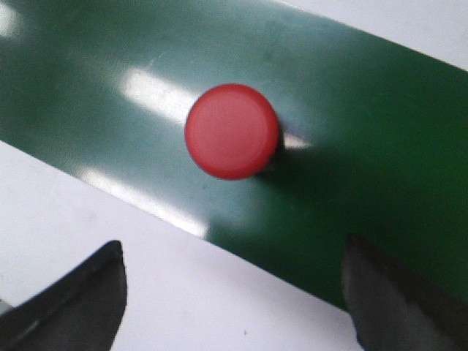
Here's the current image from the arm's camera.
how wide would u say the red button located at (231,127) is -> Approximately 1.2 inches.
